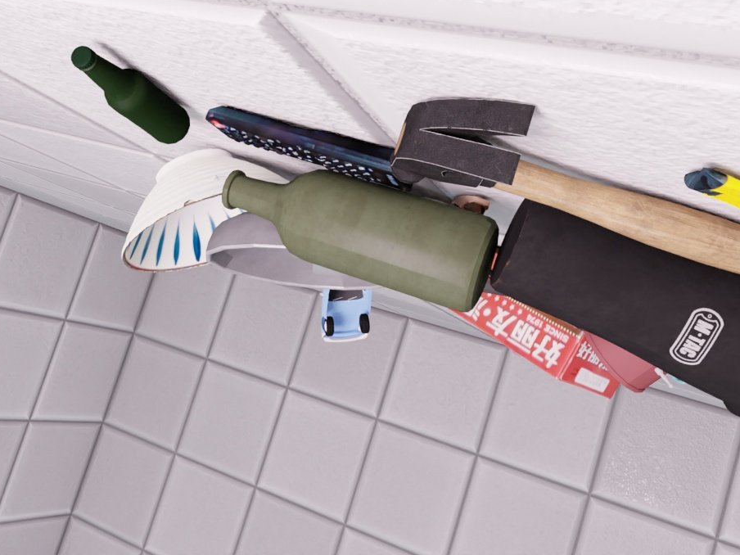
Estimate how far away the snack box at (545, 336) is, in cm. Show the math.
Endpoints: (479, 299), (618, 385)
Real size ≈ 19.2 cm
Size in the image = √((618 − 479)² + (385 − 299)²) = 163 px
Focal length ≈ 750 px
Depth = focal length × real size / size in the image = 750 × 19.2 / 163 = 88.3 cm
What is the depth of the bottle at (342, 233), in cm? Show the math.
Endpoints: (224, 186), (491, 269)
Real size ≈ 20.8 cm
Size in the image = √((491 − 224)² + (269 − 186)²) = 280 px
Depth = focal length × real size / size in the image = 750 × 20.8 / 280 = 55.7 cm
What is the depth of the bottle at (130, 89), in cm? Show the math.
Endpoints: (74, 48), (185, 136)
Real size ≈ 9.9 cm
Size in the image = √((185 − 74)² + (136 − 48)²) = 142 px
Depth = focal length × real size / size in the image = 750 × 9.9 / 142 = 52.3 cm
